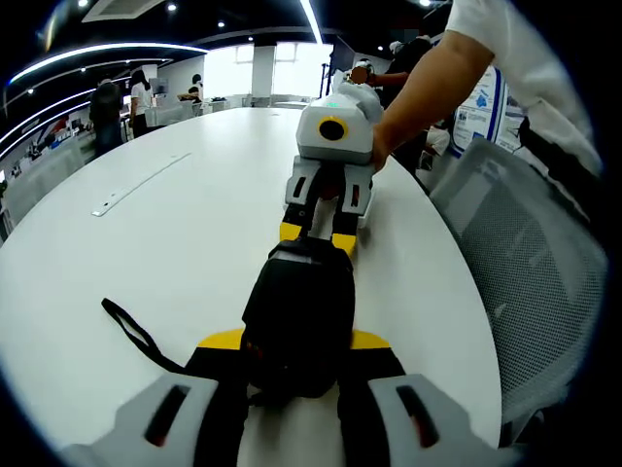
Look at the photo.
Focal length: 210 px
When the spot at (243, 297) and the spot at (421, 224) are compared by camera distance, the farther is the spot at (421, 224).
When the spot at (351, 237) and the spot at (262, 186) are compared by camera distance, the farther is the spot at (262, 186).
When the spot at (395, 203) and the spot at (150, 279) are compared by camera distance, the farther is the spot at (395, 203).
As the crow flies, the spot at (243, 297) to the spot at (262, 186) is 20.3 cm.
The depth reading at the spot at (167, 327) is 12.6 cm.
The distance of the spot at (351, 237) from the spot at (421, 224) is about 17.8 cm.
